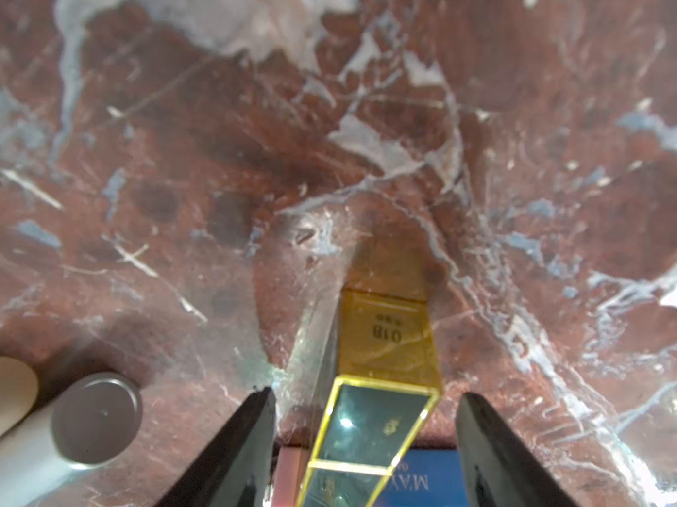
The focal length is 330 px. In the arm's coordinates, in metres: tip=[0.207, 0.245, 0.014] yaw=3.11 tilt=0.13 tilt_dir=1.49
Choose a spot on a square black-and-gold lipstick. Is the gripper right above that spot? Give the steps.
Square black-and-gold lipstick: at (387, 346)
Going straight down, the gripper lands at: (365, 407)
Gap right in the picture ~ 0.005 m
Gap up in the picture ~ 0.032 m
Picture right, in the arm's axes = (cos(yaw), sin(yaw)) = (cos(3.11), sin(3.11)) = (-1.000, 0.032)
Picture up, in the arm's axes = (-sin(yaw), cos(yaw)) = (-0.032, -1.000)
Move = gap right * picture right + gap up * picture up = 0.005 * (-1.000, 0.032) + 0.032 * (-0.032, -1.000) = (-0.006, -0.032) m
New position = tip + move = (0.207, 0.245) + (-0.006, -0.032) = (0.201, 0.213) m
Distance to move = sqrt((-0.006)**2 + (-0.032)**2) = 0.033 m
Lined up (within 0.02 m)? 0.033 >= 0.02, so no
